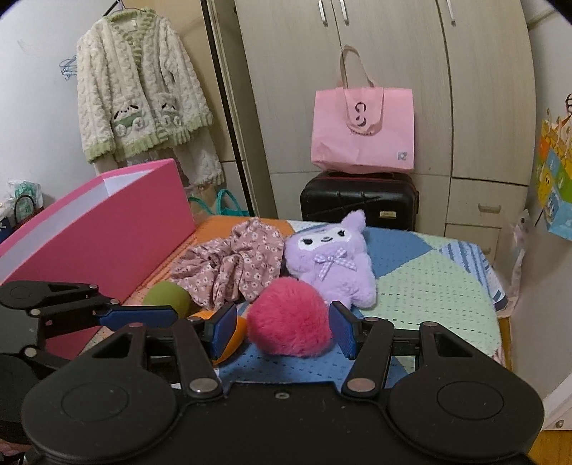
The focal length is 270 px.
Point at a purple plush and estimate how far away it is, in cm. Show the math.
Pixel: (328, 257)
Opposite edges: (288, 271), (369, 257)
Apparent span = √((369 - 288)² + (271 - 257)²) = 82 px
True span ≈ 7.1 cm
Depth = focal length × true span / apparent span = 270 × 7.1 / 82 = 23.4 cm
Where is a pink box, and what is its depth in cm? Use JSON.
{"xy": [114, 230], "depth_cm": 24.6}
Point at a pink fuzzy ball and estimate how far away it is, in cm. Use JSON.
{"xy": [286, 320], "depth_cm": 16.6}
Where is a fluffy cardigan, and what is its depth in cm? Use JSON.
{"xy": [139, 92], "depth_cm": 78.2}
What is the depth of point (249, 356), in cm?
18.7
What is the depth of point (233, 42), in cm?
93.4
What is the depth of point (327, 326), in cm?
16.6
